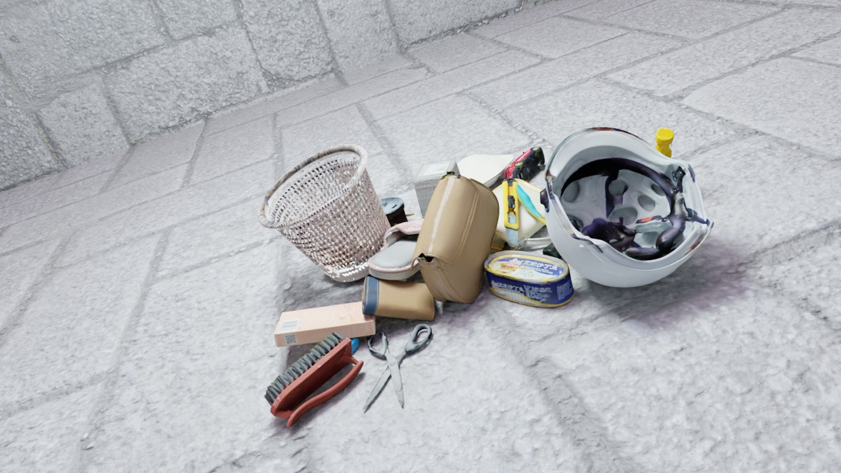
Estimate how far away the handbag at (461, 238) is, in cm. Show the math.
Edge pixels: (470, 178), (439, 301)
Actual size across the line of sight ≈ 20.5 cm
Size in pixels = √((470 - 439)² + (301 - 178)²) = 127 px
Focal length ≈ 600 px
Depth = focal length × actual size / size in pixels = 600 × 20.5 / 127 = 96.9 cm
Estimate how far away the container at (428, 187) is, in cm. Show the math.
Edge pixels: (455, 161), (418, 205)
Actual size across the line of sight ≈ 11.7 cm
Size in pixels = √((455 - 418)² + (205 - 161)²) = 57 px
Depth = focal length × actual size / size in pixels = 600 × 11.7 / 57 = 123.2 cm
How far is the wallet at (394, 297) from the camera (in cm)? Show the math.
Edge pixels: (362, 296), (435, 305)
Actual size across the line of sight ≈ 11.9 cm
Size in pixels = √((435 - 362)² + (305 - 296)²) = 74 px
Depth = focal length × actual size / size in pixels = 600 × 11.9 / 74 = 96.5 cm
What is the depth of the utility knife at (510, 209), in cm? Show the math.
Edge pixels: (510, 179), (512, 248)
Actual size across the line of sight ≈ 12.2 cm
Size in pixels = √((512 - 510)² + (248 - 179)²) = 69 px
Depth = focal length × actual size / size in pixels = 600 × 12.2 / 69 = 106.1 cm
